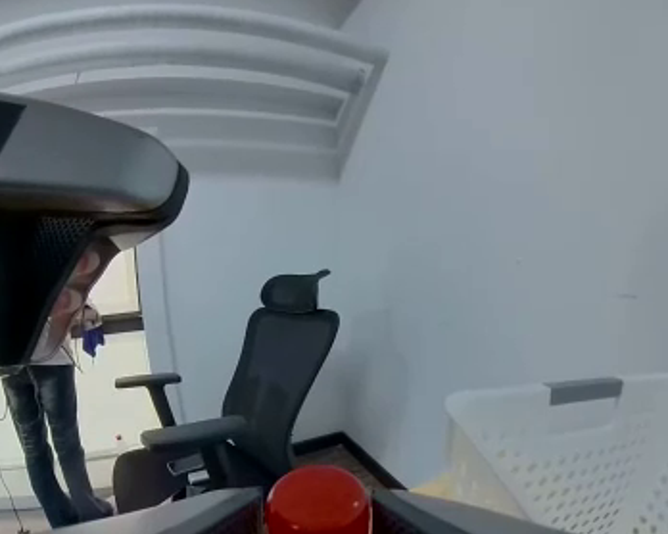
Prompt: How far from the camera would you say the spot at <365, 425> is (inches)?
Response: Approximately 56 inches

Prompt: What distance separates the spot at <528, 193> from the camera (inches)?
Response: Approximately 29 inches

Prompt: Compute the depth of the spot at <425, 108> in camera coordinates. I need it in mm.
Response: Approximately 1091 millimeters

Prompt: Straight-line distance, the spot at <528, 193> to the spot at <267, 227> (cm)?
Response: Approximately 120 centimeters

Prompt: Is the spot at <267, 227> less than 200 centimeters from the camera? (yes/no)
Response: Yes

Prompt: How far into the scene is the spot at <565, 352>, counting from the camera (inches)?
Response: Approximately 24 inches

